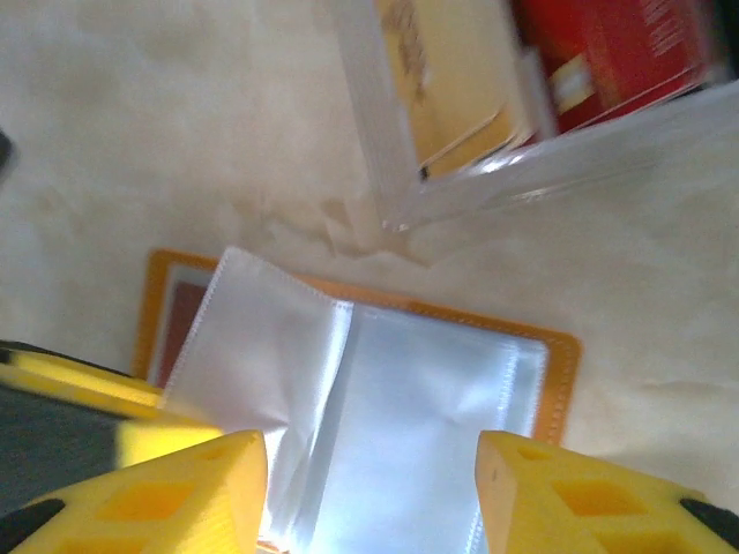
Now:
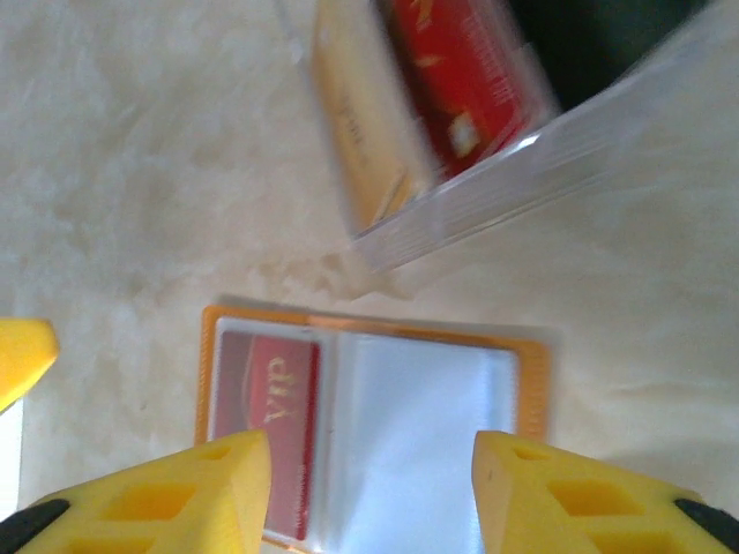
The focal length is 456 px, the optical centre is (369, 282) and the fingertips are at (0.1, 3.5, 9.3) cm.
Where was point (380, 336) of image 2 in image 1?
[392, 310]
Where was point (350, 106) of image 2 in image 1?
[412, 25]
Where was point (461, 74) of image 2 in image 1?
[589, 10]
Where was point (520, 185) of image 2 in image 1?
[609, 155]
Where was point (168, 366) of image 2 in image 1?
[86, 312]
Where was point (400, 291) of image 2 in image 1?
[416, 255]
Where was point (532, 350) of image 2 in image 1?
[563, 342]
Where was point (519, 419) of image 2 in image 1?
[541, 415]
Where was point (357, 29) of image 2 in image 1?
out of view
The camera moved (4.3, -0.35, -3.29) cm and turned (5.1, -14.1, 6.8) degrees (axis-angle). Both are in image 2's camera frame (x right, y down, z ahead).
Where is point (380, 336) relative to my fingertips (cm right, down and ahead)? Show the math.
Same point in image 1: (392, 310)
Lens distortion: small
Corrected for the turn = (392, 310) rotated by (-5.1, 14.1, -6.8) degrees = (515, 343)
Disparity in x = 515 - 380 = 135 px
Pixels from centre = 515 - 369 = 146 px
Depth = (focal length * move right - pixels from centre * move ahead) / disparity = (456 * 4.3 - 146 * (-3.29)) / 135 = (1960.8 - (-480.34)) / 135 = 2441.14 / 135 = 18.1 cm
Right of the camera = (x - centre x) * depth / focal length = (380 - 369) * 18.1 / 456 = 0.4 cm
Down from the camera = (y - centre y) * depth / focal length = (336 - 282) * 18.1 / 456 = 2.1 cm
Offset = (right, down, depth) - fingertips = (0.4, 2.1, 18.1) - (0.1, 3.5, 9.3) = (0.3, -1.4, 8.8) cm
Would closing now pinch that exact spot? no
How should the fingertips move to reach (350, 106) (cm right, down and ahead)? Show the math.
Same point in image 1: (412, 25)
Lens distortion: small
Corrected for the turn = (412, 25) rotated by (-5.1, 14.1, -6.8) degrees = (496, 56)
Disparity in x = 496 - 350 = 146 px
Pixels from centre = 496 - 369 = 127 px
Depth = (focal length * move right - pixels from centre * move ahead) / disparity = (456 * 4.3 - 127 * (-3.29)) / 146 = (1960.8 - (-417.83)) / 146 = 2378.63 / 146 = 16.3 cm
Right of the camera = (x - centre x) * depth / focal length = (350 - 369) * 16.3 / 456 = -0.7 cm
Down from the camera = (y - centre y) * depth / focal length = (106 - 282) * 16.3 / 456 = -6.3 cm
Offset = (right, down, depth) - fingertips = (-0.7, -6.3, 16.3) - (0.1, 3.5, 9.3) = (-0.8, -9.8, 7.0) cm
Would closing now pinch that exact spot? no
